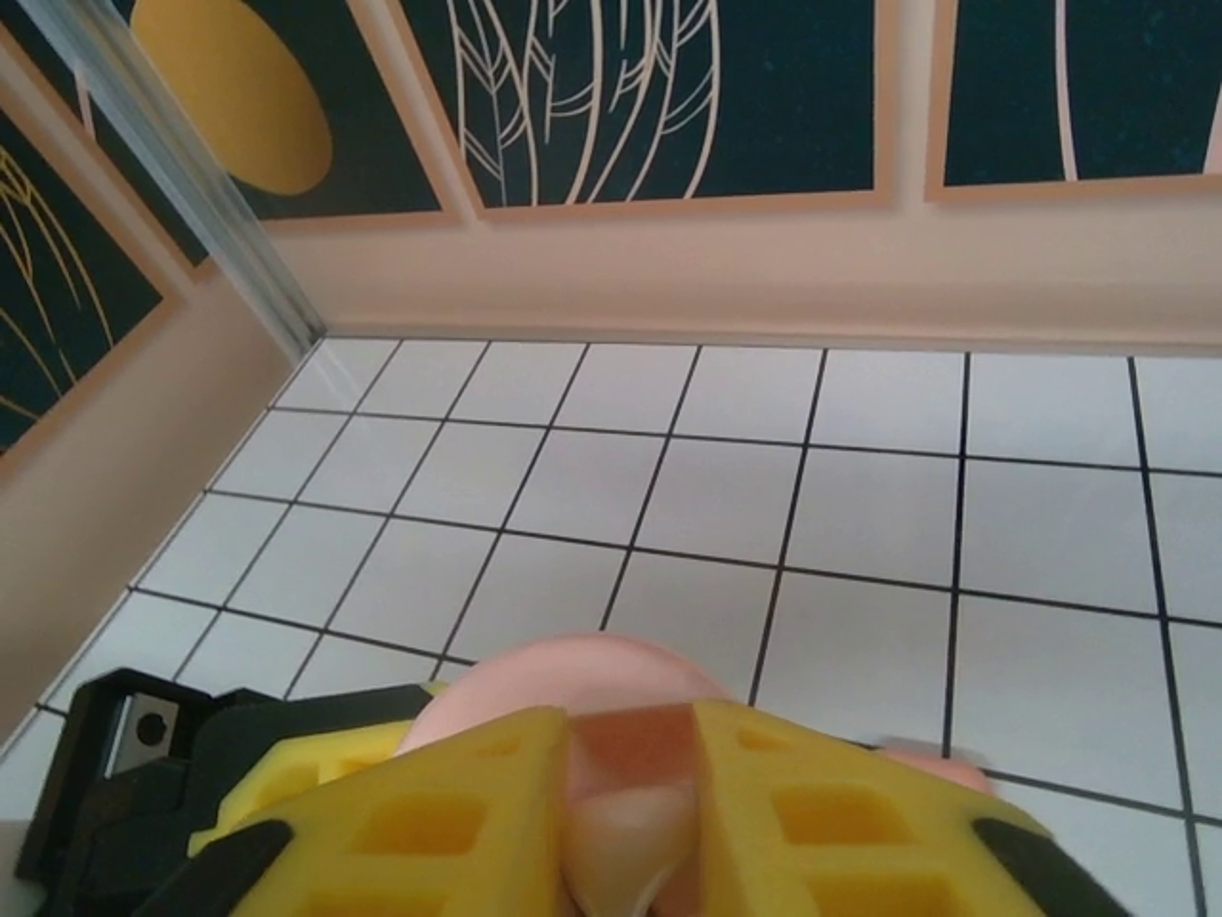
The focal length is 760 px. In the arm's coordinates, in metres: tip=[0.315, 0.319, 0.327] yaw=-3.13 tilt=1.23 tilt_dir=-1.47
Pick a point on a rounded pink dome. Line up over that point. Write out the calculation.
Rounded pink dome: at (575, 684)
Going straight down, the gripper lands at: (627, 744)
Offset right in the picture ~ -0.006 m
Offset up in the picture ~ 0.007 m
Picture right, in the arm's axes = (cos(yaw), sin(yaw)) = (cos(-3.13), sin(-3.13)) = (-1.000, -0.012)
Picture up, in the arm's axes = (-sin(yaw), cos(yaw)) = (0.012, -1.000)
Move = offset right * picture right + offset up * picture up = -0.006 * (-1.000, -0.012) + 0.007 * (0.012, -1.000) = (0.006, -0.007) m
Goal = tip + move = (0.315, 0.319) + (0.006, -0.007) = (0.321, 0.312) m
Distance to move = sqrt(0.006**2 + (-0.007)**2) = 0.009 m
Lined up before the move (within 0.02 m)? 0.009 < 0.02, so yes
